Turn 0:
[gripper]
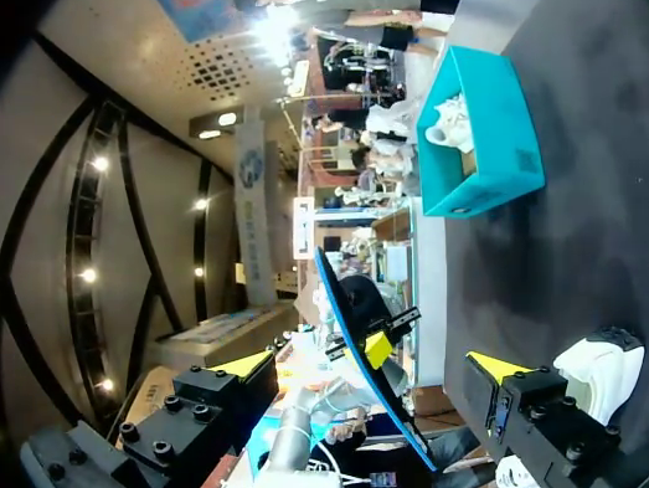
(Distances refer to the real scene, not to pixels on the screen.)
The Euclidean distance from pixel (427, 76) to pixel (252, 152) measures 4.7 metres.
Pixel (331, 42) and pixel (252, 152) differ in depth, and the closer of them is pixel (331, 42).
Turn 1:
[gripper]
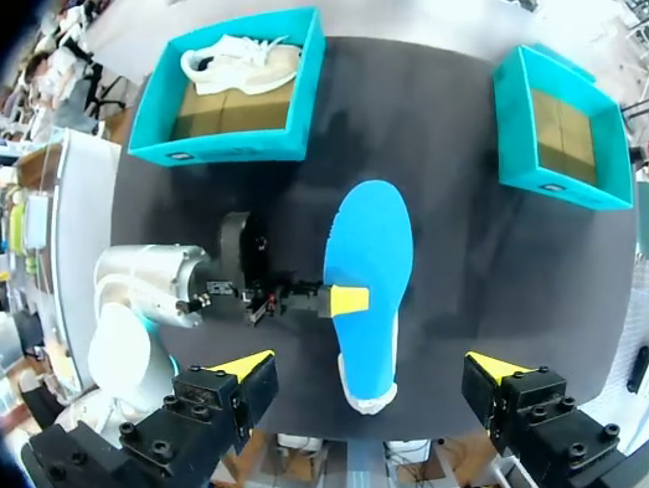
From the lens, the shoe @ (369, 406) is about 0.4 metres away.
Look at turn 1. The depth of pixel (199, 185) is 0.5 metres.
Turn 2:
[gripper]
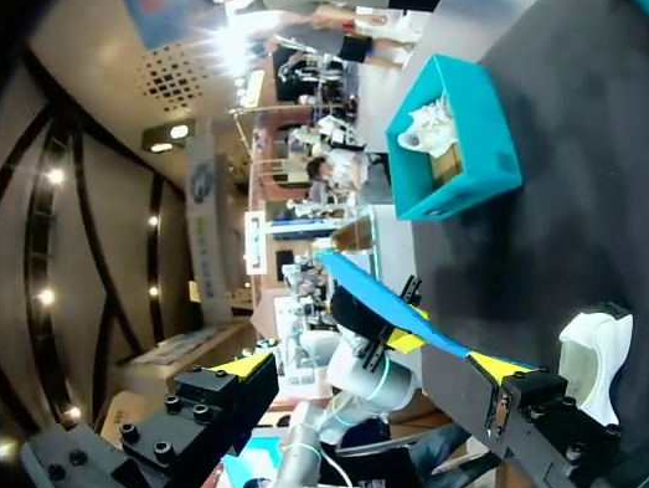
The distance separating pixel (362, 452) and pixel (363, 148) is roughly 2.6 metres.
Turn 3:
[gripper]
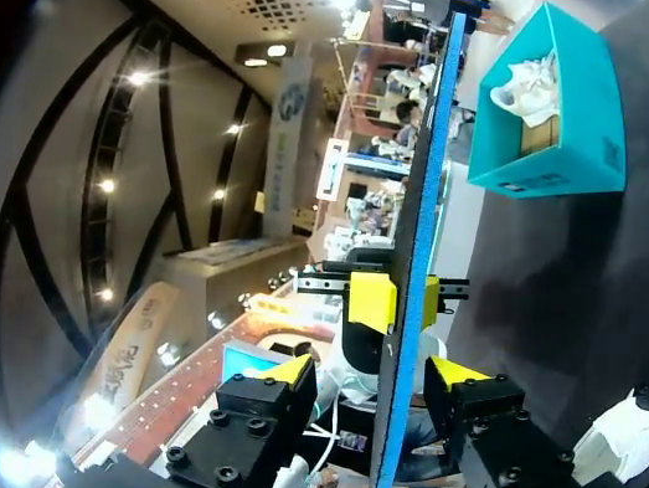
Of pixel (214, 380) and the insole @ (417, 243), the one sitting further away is pixel (214, 380).
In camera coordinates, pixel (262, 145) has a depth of 6.9 metres.
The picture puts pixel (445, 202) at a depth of 1.2 metres.
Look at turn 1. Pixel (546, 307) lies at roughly 0.4 metres from the camera.
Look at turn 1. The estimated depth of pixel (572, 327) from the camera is 0.4 metres.
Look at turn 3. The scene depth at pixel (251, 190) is 7.2 metres.
